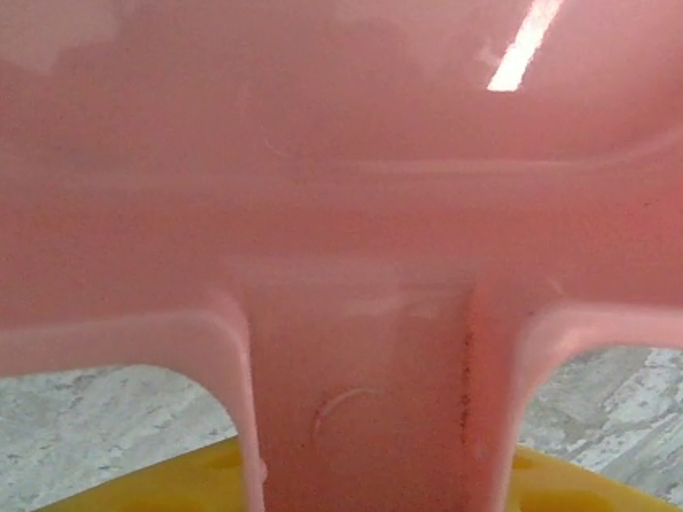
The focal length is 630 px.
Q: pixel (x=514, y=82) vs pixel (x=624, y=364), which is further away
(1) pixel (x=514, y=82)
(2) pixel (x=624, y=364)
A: (2)
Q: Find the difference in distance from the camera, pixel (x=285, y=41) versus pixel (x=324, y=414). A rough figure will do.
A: 2 centimeters.
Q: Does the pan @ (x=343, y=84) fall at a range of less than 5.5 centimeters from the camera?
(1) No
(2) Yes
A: (1)
